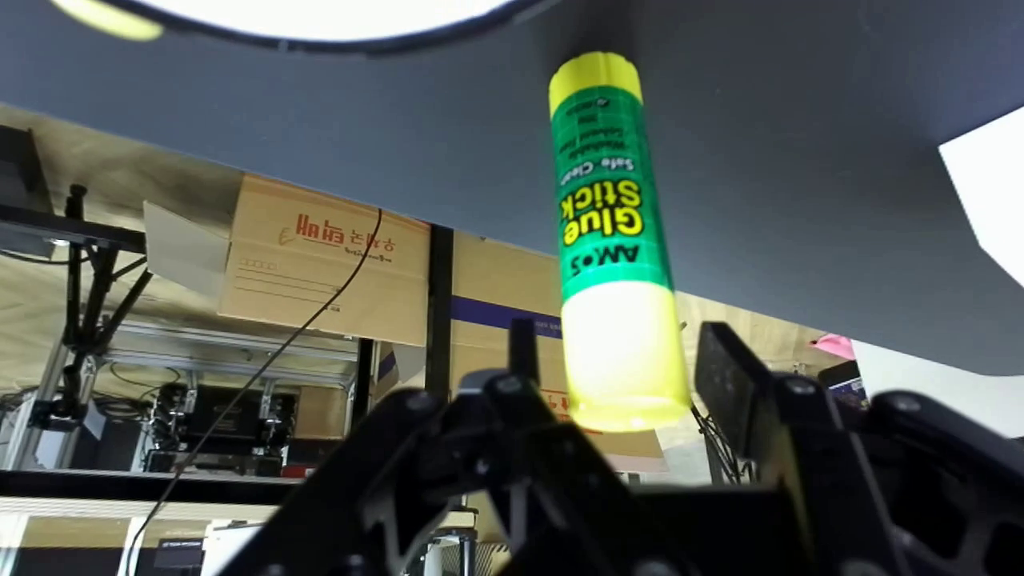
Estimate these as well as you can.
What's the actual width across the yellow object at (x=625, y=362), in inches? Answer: 1.1 in
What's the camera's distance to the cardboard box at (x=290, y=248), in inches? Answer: 47.1 in
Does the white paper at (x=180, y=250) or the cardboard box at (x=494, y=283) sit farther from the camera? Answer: the cardboard box
